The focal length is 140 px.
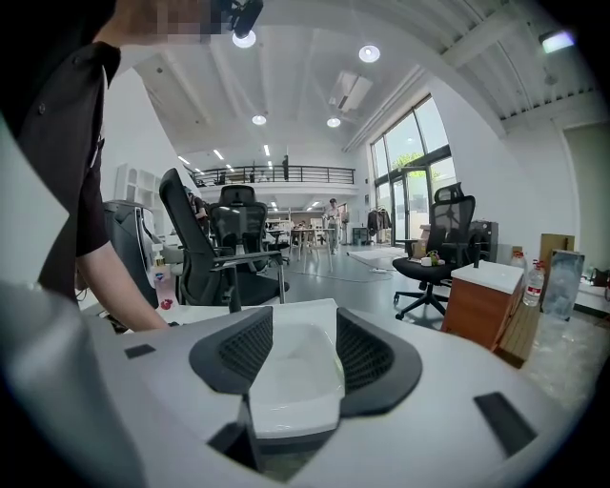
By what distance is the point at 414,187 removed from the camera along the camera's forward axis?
346.4 centimetres

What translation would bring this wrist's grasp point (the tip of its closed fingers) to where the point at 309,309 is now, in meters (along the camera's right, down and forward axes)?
(0.018, 0.188, 0.362)

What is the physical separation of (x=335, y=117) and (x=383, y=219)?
431.3cm

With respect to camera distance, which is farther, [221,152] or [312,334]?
[221,152]

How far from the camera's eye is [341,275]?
7.286 ft

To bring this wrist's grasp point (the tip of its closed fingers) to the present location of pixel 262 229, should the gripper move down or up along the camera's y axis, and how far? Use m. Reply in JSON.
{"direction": "up", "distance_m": 0.146}

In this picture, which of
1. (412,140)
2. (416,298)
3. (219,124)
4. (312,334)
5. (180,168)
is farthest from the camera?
(219,124)

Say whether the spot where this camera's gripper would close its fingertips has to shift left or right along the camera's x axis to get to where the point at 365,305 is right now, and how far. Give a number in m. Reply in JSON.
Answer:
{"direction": "right", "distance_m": 0.597}

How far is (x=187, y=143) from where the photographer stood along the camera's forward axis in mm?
4588

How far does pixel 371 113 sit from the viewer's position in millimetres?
3847

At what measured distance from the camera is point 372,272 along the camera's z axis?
7.578ft

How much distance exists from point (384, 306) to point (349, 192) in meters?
5.713

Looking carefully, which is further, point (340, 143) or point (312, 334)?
point (340, 143)

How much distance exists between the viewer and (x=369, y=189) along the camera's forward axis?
5.322 metres

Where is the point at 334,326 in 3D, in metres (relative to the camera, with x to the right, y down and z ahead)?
(0.079, 0.248, 0.370)

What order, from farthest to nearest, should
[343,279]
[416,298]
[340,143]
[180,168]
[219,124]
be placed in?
1. [340,143]
2. [219,124]
3. [180,168]
4. [343,279]
5. [416,298]

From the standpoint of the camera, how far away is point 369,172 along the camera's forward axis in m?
5.251

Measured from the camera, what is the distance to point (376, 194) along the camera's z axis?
5.318 m

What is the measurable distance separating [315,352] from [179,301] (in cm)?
174.1

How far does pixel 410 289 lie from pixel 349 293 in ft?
2.550

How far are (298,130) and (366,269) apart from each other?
6.348 metres

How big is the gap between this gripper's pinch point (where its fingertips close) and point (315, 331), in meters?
0.322

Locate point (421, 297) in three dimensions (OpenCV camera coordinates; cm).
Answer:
(99.6, 50.5, 99.8)

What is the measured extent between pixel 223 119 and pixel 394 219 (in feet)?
26.086

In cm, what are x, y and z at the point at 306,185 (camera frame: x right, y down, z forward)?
(1.1, -231.9, 596.3)

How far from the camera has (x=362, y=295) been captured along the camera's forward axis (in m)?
1.507
